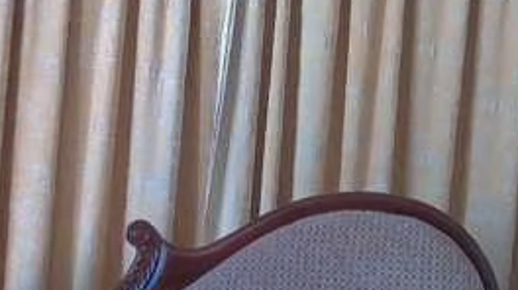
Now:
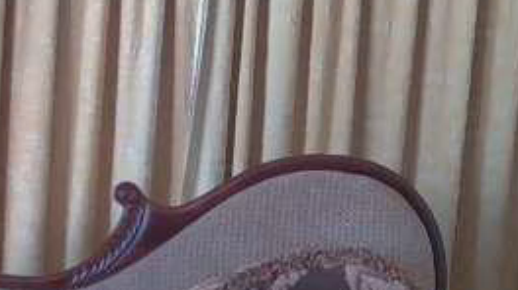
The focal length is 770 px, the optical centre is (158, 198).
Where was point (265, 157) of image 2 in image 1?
[296, 194]
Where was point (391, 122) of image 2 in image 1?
[437, 155]
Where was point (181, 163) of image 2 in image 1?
[203, 200]
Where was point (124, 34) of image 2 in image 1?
[142, 56]
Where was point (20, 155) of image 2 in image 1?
[27, 188]
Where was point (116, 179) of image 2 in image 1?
[131, 216]
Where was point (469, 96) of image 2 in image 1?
out of view
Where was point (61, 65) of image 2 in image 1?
[73, 90]
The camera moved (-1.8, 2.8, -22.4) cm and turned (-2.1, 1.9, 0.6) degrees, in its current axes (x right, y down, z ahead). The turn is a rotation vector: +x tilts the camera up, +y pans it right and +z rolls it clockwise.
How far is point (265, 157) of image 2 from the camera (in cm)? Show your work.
Same point in image 1: (296, 194)
Lens distortion: small
Without the rotation = (296, 194) rotated by (2.1, -1.9, -0.6) degrees = (270, 165)
Parallax in y = 165 - 157 = 8 px, too small to triangulate
Depth by eye ≈ 247.1 cm
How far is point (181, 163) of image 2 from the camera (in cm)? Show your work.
Same point in image 1: (203, 200)
Lens distortion: small
Without the rotation = (203, 200) rotated by (2.1, -1.9, -0.6) degrees = (177, 171)
Parallax in y = 171 - 163 = 8 px, too small to triangulate
Depth by eye ≈ 246.5 cm
